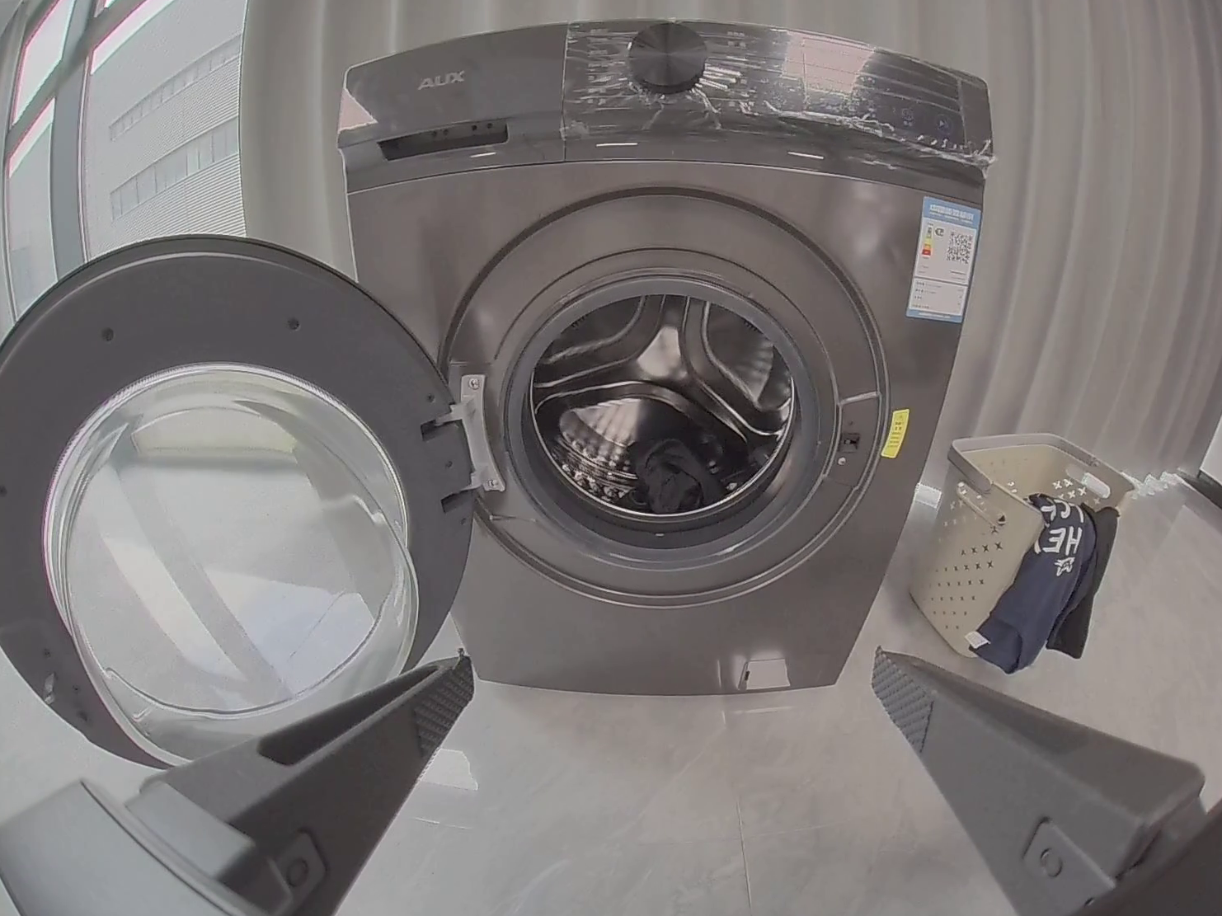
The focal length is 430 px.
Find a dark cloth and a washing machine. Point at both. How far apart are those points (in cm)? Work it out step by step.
Dark cloth: at (673, 479), depth ~ 58.9 cm
Washing machine: at (612, 408), depth ~ 70.2 cm
Difference across the image ~ 14.6 cm
Depth difference = 70.2 - 58.9 = 11.3 cm
Total distance = sqrt(difference across the image**2 + depth difference**2) = sqrt(14.6**2 + 11.3**2) = 18.5 cm
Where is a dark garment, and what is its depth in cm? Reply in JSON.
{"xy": [1013, 637], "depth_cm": 50.5}
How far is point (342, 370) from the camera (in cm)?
27.2
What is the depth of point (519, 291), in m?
0.36
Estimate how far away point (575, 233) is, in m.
0.33
